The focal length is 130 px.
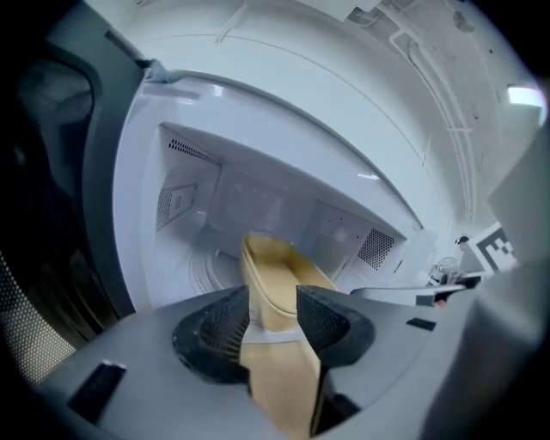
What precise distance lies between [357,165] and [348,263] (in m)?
0.21

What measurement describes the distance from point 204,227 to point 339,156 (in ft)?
1.05

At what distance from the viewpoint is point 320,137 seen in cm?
6.9

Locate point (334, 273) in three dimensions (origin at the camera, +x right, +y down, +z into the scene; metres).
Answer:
(0.125, 0.108, 0.248)

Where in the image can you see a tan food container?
(275,276)

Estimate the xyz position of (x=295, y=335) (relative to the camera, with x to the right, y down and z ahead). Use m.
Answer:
(0.030, 0.170, 0.157)

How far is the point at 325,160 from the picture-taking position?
0.248 feet

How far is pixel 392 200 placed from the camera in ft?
0.34

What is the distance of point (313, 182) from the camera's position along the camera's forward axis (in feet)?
0.29

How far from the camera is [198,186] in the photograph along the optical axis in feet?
0.83

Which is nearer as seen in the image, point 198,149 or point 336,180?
point 336,180

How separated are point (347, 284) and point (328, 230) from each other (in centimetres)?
13.0

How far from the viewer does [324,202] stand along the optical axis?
0.34 m

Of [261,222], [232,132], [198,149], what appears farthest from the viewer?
[261,222]

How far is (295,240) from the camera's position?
400 mm

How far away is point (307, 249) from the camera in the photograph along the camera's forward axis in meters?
0.35

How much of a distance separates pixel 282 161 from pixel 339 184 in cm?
4.4

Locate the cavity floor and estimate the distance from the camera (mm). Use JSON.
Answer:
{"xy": [207, 259], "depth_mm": 216}

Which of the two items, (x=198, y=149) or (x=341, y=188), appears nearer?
(x=341, y=188)
